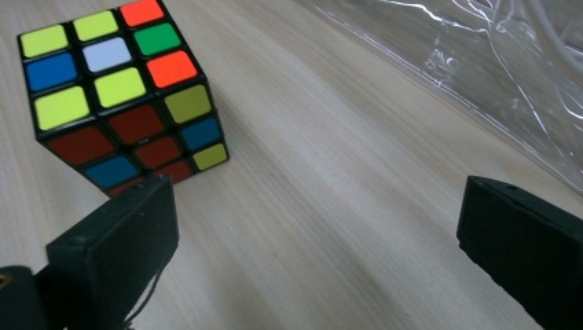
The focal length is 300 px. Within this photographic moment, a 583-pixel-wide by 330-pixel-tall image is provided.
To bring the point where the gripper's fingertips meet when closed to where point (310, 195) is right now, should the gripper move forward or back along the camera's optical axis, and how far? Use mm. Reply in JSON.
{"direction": "forward", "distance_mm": 33}

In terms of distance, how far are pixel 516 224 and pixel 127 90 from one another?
120mm

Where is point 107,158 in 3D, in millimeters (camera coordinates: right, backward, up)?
(-69, -113, 2)

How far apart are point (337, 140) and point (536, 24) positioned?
18.2 centimetres

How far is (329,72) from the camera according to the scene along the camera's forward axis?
0.19 metres

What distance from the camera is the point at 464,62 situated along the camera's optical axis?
7.54 inches

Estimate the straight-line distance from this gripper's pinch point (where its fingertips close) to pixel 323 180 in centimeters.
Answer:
3.7

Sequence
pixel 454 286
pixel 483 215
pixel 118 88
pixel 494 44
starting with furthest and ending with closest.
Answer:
pixel 494 44 > pixel 454 286 > pixel 118 88 > pixel 483 215

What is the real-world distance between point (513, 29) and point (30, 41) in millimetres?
276

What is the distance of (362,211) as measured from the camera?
14.1cm

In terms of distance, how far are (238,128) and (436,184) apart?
0.11m

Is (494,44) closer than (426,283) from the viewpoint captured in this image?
No

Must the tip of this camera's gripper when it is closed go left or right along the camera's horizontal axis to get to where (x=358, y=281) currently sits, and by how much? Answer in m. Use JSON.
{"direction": "right", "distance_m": 0.020}

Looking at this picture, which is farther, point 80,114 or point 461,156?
point 461,156

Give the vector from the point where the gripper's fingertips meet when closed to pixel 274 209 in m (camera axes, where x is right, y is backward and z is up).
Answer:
(-0.017, -0.029, -0.015)

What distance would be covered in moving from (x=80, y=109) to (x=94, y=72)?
16mm

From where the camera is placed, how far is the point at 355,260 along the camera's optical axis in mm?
130

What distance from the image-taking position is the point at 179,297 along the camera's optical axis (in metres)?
0.12

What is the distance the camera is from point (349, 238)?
0.14m

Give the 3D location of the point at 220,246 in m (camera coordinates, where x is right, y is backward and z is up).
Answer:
(-0.031, -0.132, -0.036)

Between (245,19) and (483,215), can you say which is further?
(245,19)

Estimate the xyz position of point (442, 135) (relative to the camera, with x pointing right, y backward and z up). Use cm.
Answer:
(8.3, -16.3, 1.6)

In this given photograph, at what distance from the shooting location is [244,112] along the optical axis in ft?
0.56

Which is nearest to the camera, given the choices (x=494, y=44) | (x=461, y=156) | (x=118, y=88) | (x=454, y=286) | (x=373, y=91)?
(x=118, y=88)

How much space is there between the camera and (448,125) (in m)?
0.17

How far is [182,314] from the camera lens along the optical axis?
0.12m

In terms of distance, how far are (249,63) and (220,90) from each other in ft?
0.09
